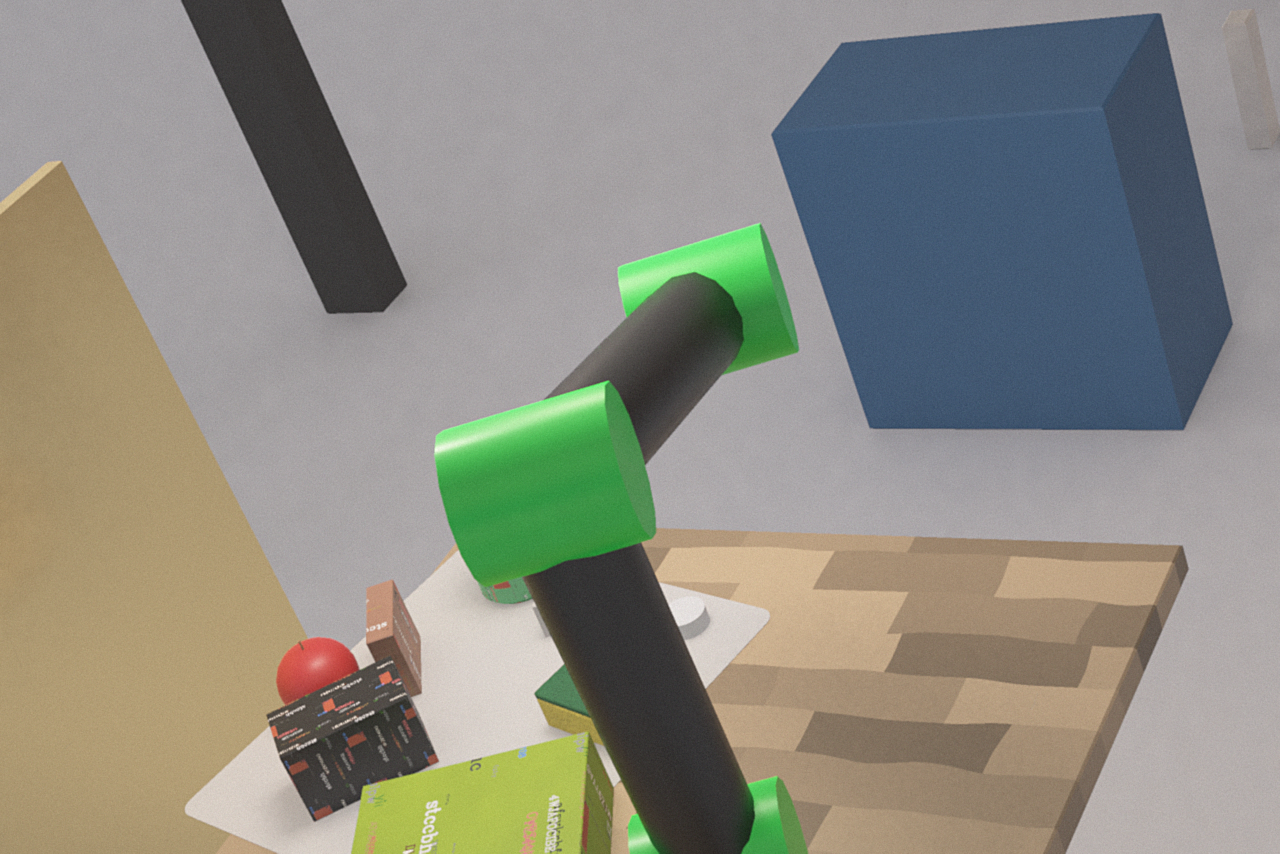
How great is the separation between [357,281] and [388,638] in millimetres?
2425

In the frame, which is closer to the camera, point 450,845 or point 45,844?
point 450,845

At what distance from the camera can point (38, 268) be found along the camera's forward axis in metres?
2.27

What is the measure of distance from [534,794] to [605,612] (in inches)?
17.41

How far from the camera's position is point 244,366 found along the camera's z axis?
4.47 m

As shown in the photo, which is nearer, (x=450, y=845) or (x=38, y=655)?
(x=450, y=845)

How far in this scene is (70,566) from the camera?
7.571 feet

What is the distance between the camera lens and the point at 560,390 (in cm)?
147.5

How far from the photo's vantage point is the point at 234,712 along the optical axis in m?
2.51

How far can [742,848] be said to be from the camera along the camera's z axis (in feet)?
5.21

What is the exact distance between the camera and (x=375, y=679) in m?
2.02

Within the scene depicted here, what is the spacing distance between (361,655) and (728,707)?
0.41 metres

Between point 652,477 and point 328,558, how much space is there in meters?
0.56

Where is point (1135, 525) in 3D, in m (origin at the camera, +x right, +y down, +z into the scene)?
(0.673, 0.134, 3.177)

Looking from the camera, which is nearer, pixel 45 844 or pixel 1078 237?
pixel 45 844

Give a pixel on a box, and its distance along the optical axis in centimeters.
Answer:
(351, 737), 198.9 centimeters

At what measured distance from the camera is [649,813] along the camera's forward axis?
1.56 m

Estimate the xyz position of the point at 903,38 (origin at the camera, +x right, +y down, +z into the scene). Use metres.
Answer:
(0.386, -0.570, 3.430)
